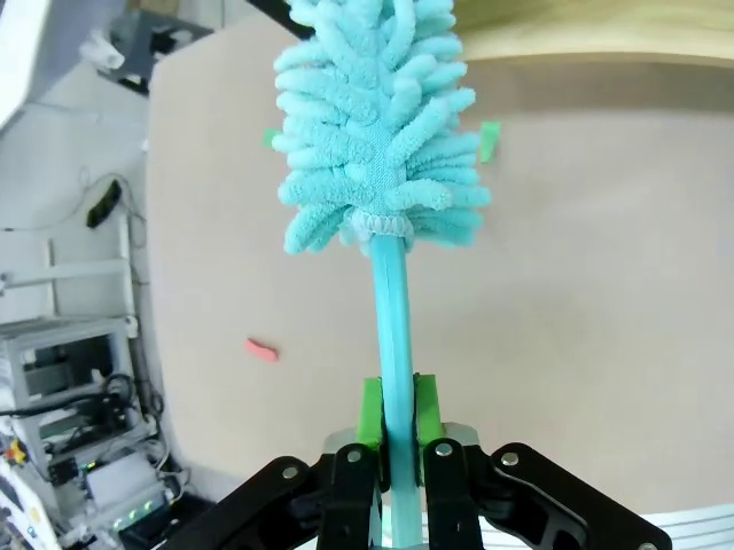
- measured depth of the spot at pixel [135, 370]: 183 centimetres
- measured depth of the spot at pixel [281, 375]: 47 centimetres
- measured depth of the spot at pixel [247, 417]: 50 centimetres
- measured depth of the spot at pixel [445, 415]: 40 centimetres
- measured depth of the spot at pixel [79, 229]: 199 centimetres
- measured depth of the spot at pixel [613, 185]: 32 centimetres
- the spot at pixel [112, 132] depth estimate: 184 centimetres
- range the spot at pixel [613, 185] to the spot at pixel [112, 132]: 231 centimetres
